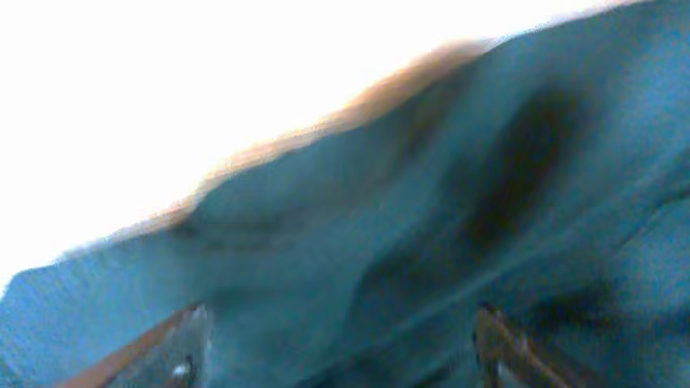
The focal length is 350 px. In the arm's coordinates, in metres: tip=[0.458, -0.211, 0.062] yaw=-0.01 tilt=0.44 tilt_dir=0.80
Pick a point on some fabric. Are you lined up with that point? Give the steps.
Fabric: at (515, 209)
Spot straight below the gripper: (297, 248)
Gap right in the image ≈ 0.109 m
Gap up in the image ≈ 0.015 m
Image right, in the arm's axes = (cos(yaw), sin(yaw)) = (cos(-0.01), sin(-0.01)) = (1.000, -0.010)
Image up, in the arm's axes = (-sin(yaw), cos(yaw)) = (0.010, 1.000)
Move = gap right * image right + gap up * image up = 0.109 * (1.000, -0.010) + 0.015 * (0.010, 1.000) = (0.109, 0.014) m
Target = tip + move = (0.458, -0.211) + (0.109, 0.014) = (0.567, -0.197) m
Distance to move = sqrt(0.109^2 + 0.014^2) = 0.110 m
Lined up (within 0.02 m)? 0.110 >= 0.02, so no
